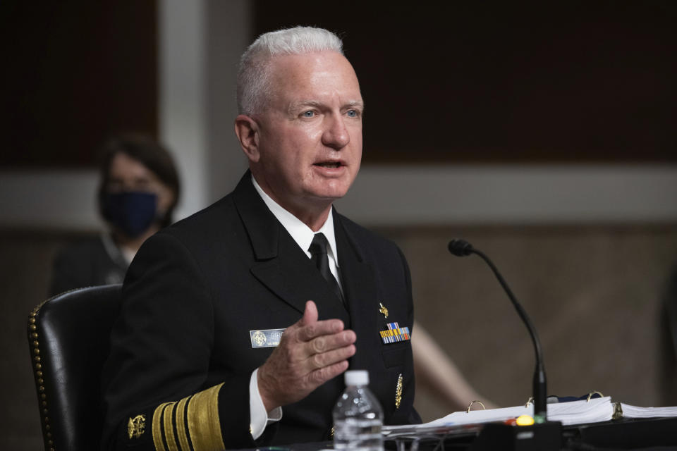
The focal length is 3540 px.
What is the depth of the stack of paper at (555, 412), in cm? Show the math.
Edges: (385, 431), (613, 409)
True span ≈ 29.2 cm
Span in pixels = √((613 − 385)² + (431 − 409)²) = 229 px
Distance from the camera = focal length × true span / span in pixels = 3540 × 29.2 / 229 = 451.4 cm
